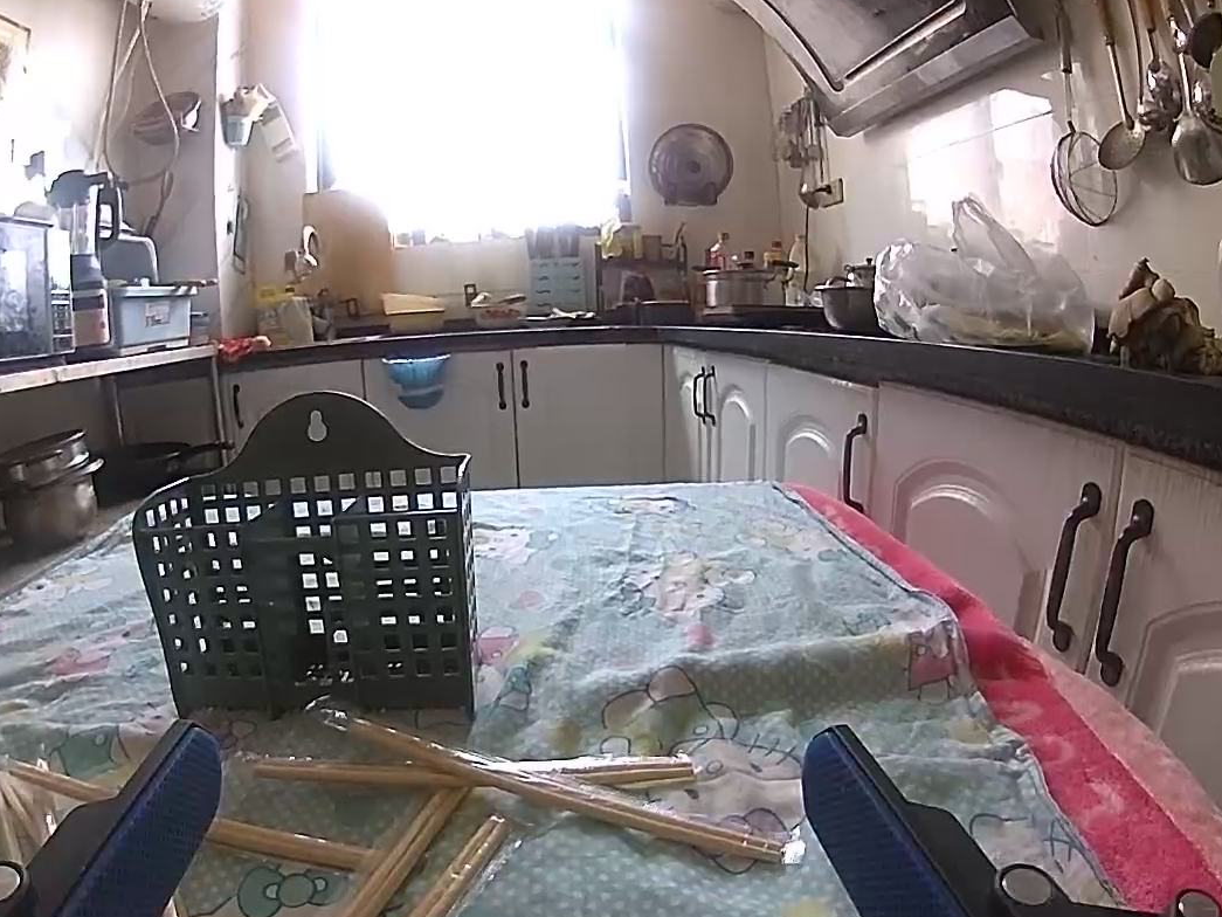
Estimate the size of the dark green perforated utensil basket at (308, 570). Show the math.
True size ≈ 17.2 cm
Edge pixels: (302, 395), (304, 704)
Size in pixels = √((304 - 302)² + (704 - 395)²) = 309 px
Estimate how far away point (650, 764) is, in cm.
30.1
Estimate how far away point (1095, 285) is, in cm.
83.2
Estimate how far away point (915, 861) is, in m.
0.070
